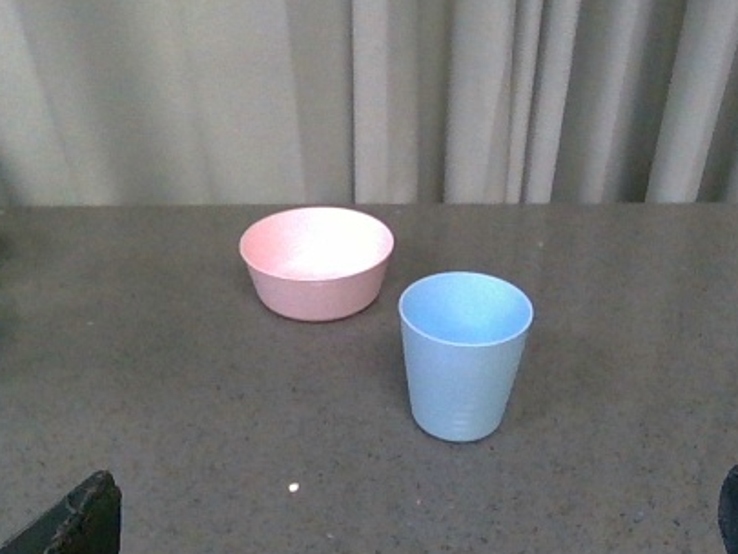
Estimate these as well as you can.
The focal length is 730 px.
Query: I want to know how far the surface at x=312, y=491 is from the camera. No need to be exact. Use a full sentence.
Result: The surface at x=312, y=491 has a depth from the camera of 41cm.
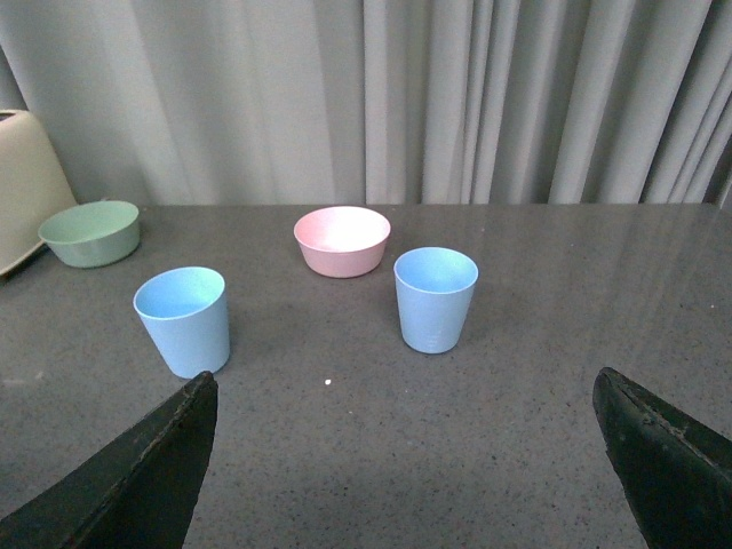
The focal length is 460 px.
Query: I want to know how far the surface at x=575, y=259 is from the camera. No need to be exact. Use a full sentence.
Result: The surface at x=575, y=259 has a depth from the camera of 60cm.
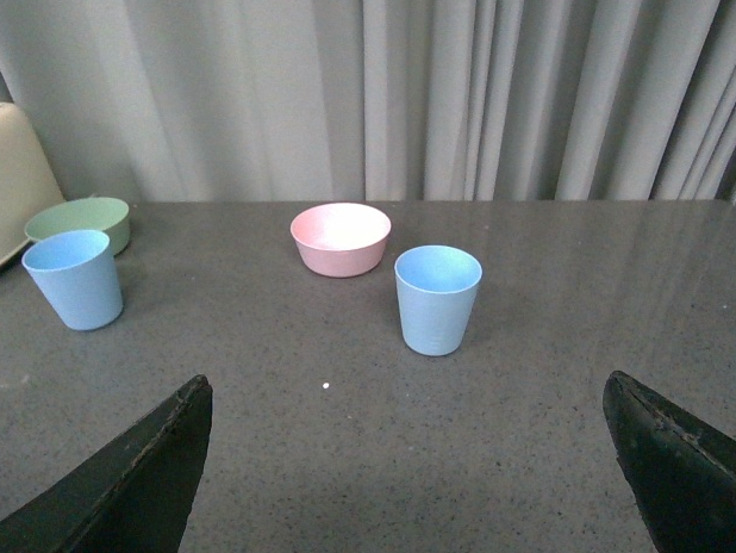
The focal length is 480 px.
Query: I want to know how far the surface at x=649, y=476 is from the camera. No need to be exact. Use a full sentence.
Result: The surface at x=649, y=476 has a depth from the camera of 9cm.
